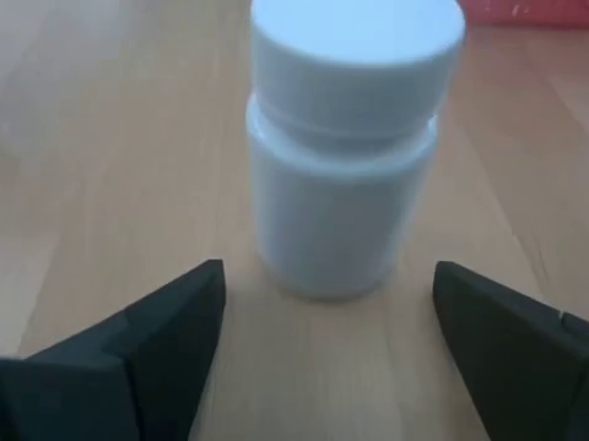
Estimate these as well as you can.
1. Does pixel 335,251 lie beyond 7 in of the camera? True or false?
false
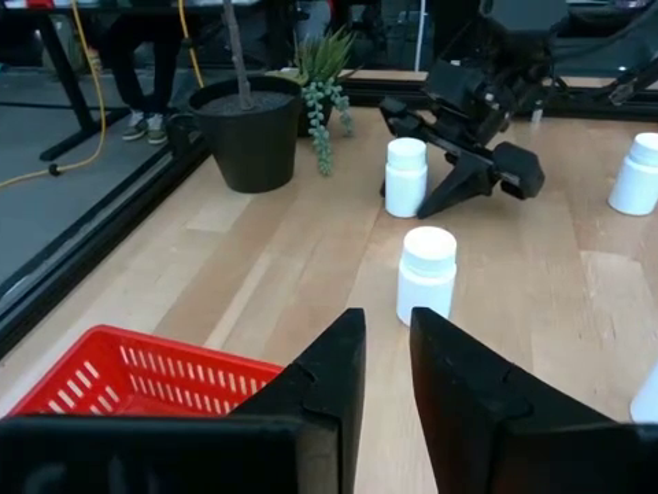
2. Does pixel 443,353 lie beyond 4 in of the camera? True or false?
false
